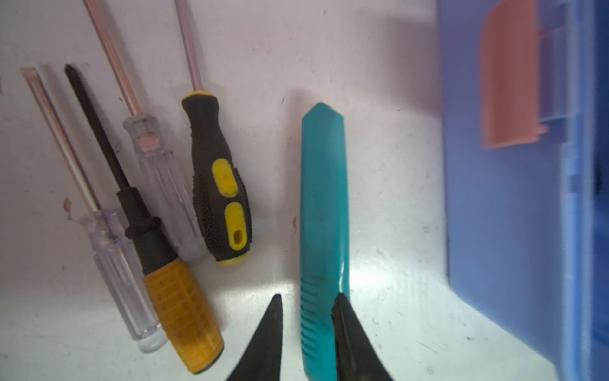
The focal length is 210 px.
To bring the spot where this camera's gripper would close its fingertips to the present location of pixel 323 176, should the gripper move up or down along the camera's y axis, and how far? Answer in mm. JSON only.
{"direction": "up", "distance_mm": 56}

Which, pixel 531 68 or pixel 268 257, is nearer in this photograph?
pixel 531 68

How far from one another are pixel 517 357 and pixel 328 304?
7.50 inches

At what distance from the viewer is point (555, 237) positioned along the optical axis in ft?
0.289

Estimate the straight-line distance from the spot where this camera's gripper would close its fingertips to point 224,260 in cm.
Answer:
4.6

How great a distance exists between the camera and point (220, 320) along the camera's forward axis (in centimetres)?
13.0

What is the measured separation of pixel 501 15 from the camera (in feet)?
0.249

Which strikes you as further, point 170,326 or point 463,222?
point 463,222

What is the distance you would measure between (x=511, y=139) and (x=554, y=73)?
0.110 ft

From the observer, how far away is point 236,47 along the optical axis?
4.88 inches

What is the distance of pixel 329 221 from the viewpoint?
110mm

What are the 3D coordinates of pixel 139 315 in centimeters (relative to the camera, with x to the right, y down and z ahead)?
(-8.7, 6.2, 11.0)

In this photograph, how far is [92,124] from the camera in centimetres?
11.0

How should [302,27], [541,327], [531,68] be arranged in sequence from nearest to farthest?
[531,68] → [541,327] → [302,27]

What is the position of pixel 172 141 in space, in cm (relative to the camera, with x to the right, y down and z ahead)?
(-7.7, -2.4, 12.1)

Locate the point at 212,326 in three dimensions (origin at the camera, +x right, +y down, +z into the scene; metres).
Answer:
(-0.051, 0.070, 0.114)

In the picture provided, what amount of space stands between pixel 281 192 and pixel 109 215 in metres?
0.090

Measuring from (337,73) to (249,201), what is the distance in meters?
0.093

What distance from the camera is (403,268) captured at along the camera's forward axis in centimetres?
15.1

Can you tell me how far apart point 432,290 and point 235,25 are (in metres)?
0.210

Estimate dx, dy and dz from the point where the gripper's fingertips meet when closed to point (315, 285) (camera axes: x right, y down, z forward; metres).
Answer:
(0.005, -0.002, 0.018)

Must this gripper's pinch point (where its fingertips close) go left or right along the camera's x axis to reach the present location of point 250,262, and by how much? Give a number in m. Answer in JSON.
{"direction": "left", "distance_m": 0.034}

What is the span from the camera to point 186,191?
0.114 m

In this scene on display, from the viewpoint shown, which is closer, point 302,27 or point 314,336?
point 314,336

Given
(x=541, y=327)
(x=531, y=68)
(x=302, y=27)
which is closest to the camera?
(x=531, y=68)

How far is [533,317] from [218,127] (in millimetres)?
178

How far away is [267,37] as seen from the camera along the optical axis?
0.127 meters
